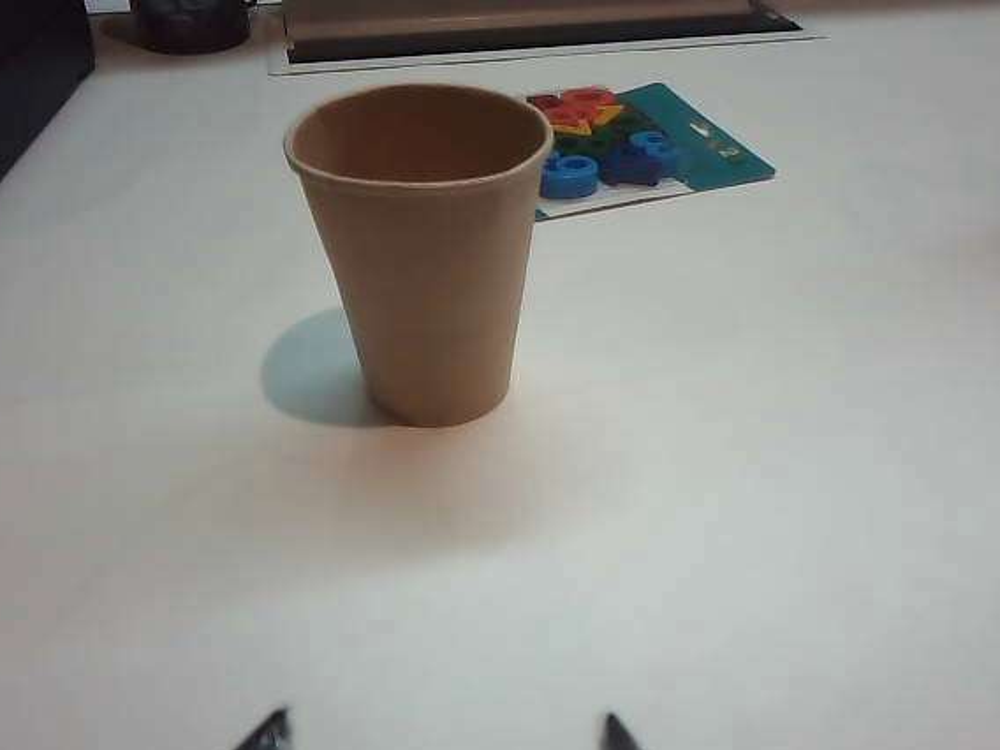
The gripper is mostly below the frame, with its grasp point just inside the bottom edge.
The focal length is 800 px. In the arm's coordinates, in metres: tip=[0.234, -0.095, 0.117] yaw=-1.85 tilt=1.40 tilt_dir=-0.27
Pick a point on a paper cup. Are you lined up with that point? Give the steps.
Paper cup: at (423, 300)
Going straight down, the gripper lands: below the picture
Gap right in the picture ≈ -0.023 m
Gap up in the picture ≈ 0.155 m
Picture right, in the arm's axes = (cos(yaw), sin(yaw)) = (cos(-1.85), sin(-1.85)) = (-0.276, -0.961)
Picture up, in the arm's axes = (-sin(yaw), cos(yaw)) = (0.961, -0.276)
Move = gap right × picture right + gap up × picture up = -0.023 × (-0.276, -0.961) + 0.155 × (0.961, -0.276) = (0.155, -0.021) m
New position = tip + move = (0.234, -0.095) + (0.155, -0.021) = (0.389, -0.116) m
Length of the move = √(0.155² + (-0.021)²) = 0.156 m
Lined up (within 0.02 m)? 0.156 ≥ 0.02, so no
